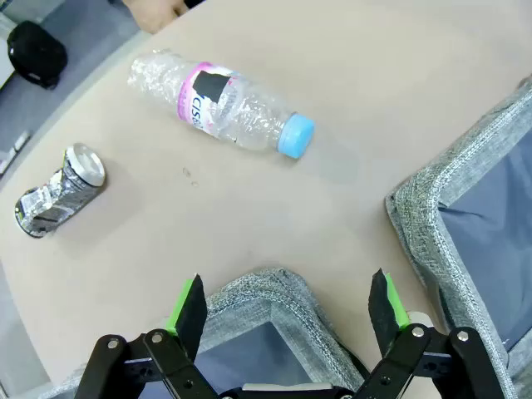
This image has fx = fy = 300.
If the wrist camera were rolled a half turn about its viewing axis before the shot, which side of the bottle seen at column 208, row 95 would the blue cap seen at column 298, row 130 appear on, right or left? Left.
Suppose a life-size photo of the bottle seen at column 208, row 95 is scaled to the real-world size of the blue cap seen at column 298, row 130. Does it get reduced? Yes.
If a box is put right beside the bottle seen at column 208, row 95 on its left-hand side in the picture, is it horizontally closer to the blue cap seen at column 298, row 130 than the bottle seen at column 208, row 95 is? No.
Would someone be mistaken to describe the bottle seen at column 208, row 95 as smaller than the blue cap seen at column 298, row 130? Yes.
